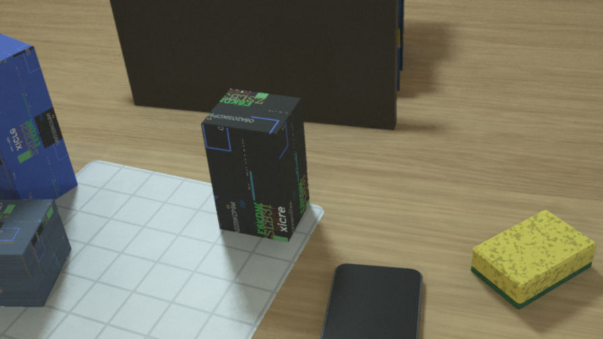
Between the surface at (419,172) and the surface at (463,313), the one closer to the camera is the surface at (463,313).
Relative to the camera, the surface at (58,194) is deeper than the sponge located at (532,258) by 15.7 cm.
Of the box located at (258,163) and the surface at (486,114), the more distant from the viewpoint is the surface at (486,114).
